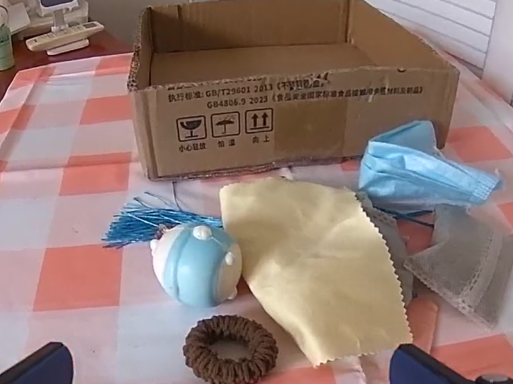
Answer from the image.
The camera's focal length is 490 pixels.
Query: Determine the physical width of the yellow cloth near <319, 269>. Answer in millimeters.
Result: 77 mm, roughly.
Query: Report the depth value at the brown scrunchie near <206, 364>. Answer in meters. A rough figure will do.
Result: That's 0.23 m.
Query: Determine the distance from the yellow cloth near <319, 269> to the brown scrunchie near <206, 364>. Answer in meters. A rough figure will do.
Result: Around 0.08 m, point to point.
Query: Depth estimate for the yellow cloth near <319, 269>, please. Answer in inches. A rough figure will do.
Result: 10 in or so.
